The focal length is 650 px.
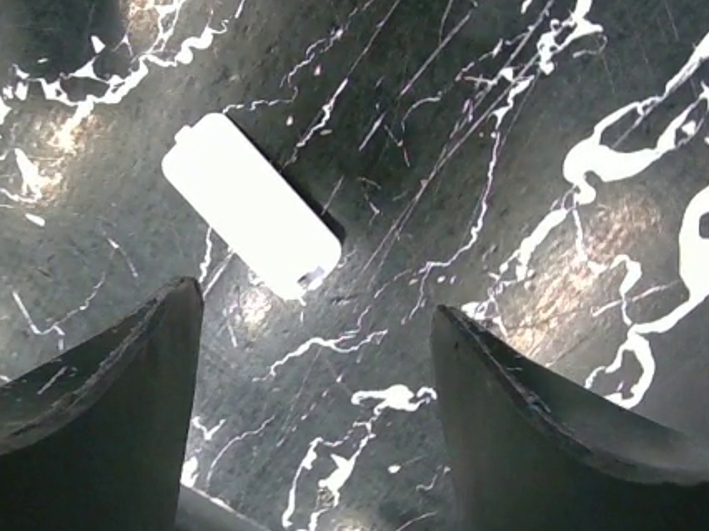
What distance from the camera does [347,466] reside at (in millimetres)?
240

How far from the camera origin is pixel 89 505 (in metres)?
0.080

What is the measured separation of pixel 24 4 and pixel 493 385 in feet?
0.573

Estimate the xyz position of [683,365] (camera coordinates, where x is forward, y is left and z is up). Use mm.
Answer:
(220, -108, -33)

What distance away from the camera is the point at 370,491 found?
24.4 cm

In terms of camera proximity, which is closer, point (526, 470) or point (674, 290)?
point (526, 470)

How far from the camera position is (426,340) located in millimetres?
220

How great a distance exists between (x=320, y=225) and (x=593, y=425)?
0.133m

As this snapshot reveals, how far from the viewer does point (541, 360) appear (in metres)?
0.221

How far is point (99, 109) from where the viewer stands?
0.195 metres

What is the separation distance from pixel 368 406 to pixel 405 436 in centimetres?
1.8

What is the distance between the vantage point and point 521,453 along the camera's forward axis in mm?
84

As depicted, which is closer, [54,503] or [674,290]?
[54,503]

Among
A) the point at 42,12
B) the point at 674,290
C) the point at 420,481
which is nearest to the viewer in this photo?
the point at 42,12

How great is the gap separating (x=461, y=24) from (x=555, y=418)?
13.2cm

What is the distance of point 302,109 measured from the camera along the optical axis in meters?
0.193

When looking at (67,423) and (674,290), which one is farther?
(674,290)

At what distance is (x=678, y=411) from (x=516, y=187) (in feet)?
0.323

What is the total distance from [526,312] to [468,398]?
109 millimetres

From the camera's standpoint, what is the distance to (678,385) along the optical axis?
223 millimetres

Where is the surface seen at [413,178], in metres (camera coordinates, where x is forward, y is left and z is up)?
(0.200, -0.018, 0.027)

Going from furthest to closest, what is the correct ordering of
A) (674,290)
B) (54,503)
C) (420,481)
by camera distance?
(420,481) > (674,290) > (54,503)

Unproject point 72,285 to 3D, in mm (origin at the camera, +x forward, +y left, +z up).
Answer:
(218, 96, -7)
